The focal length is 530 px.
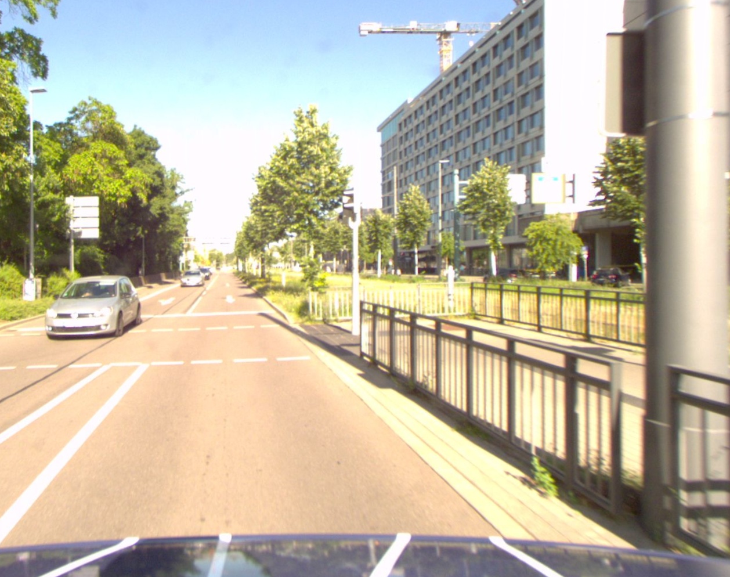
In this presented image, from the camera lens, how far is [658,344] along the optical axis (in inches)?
127

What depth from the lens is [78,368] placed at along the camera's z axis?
327 inches

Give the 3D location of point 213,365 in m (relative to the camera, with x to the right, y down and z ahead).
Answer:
(-2.65, 1.35, 8.80)

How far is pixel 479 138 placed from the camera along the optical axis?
79250 mm

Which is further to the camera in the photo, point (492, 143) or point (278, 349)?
point (492, 143)

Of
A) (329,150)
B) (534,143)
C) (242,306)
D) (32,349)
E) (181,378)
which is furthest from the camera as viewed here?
(534,143)

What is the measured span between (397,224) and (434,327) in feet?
95.8

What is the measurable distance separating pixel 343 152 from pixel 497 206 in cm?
1423

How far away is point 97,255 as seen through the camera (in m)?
32.8

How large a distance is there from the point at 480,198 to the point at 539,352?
2252 centimetres

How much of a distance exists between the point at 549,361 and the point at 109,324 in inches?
345

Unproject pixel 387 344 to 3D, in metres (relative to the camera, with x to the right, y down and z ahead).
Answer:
(0.18, 0.74, 7.42)

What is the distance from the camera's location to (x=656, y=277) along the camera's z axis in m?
3.22

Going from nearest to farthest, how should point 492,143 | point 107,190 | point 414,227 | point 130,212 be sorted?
point 107,190 → point 130,212 → point 414,227 → point 492,143

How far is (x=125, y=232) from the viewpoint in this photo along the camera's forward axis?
37.6 metres

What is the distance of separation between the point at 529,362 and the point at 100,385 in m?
6.84

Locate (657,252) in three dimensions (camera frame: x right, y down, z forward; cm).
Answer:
(142, -19, 323)

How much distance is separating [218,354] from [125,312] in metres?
3.74

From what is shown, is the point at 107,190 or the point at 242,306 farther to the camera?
the point at 107,190

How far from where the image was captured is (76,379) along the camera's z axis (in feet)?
24.5

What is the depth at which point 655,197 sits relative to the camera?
325cm

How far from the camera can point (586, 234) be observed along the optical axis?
214 feet

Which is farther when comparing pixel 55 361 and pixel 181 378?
pixel 55 361
